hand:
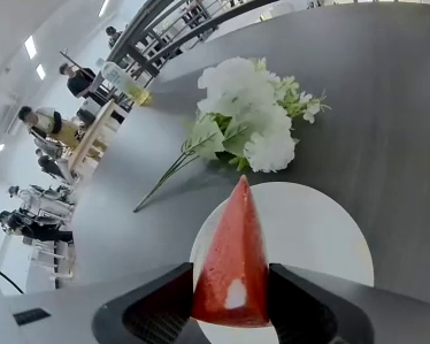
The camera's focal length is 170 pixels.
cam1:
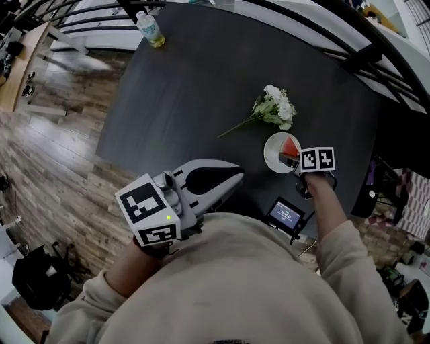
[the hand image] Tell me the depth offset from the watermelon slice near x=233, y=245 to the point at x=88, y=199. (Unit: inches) 17.2
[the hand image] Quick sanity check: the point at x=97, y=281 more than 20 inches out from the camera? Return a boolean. False
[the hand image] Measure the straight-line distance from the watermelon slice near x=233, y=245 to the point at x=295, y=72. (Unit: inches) 9.5
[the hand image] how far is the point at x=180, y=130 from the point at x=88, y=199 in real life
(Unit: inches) 17.7
